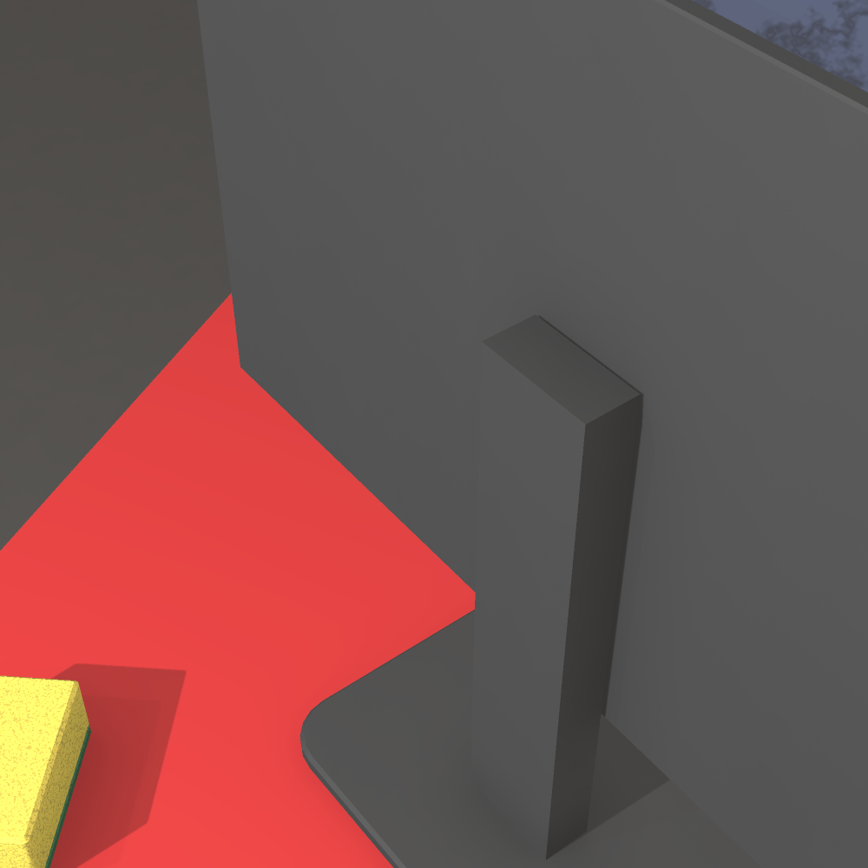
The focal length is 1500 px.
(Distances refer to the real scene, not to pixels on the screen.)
Measured point to point, point x=506, y=793 and point x=722, y=10 are 419mm apart.
From the lens, point x=722, y=10 is about 790mm away.
Point x=577, y=130 sits 478mm from the camera.
Comparing how far point x=341, y=475 and point x=190, y=69 are from the camera, the farther is point x=190, y=69.
The range from the camera to point x=798, y=132 is 401mm.
From point x=577, y=130 to point x=190, y=69 it is 2410mm.
The depth at point x=361, y=773 is 717mm.
Between point x=341, y=475 and point x=361, y=773, the distance is 215mm.
